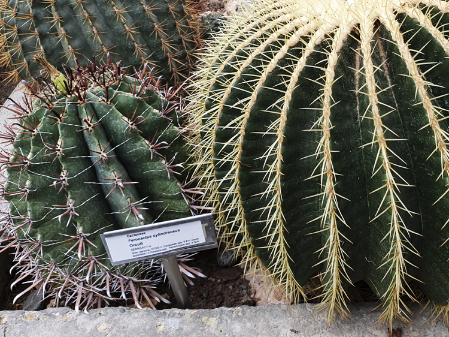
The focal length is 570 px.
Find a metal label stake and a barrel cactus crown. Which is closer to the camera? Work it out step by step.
Metal label stake: pixel (163, 246), depth ≈ 64.7 cm
Barrel cactus crown: pixel (410, 125), depth ≈ 58.1 cm
Depths: 58.1 < 64.7
Closer to the camera: barrel cactus crown
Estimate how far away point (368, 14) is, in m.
0.61
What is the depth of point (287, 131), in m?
0.59
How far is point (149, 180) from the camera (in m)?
0.72
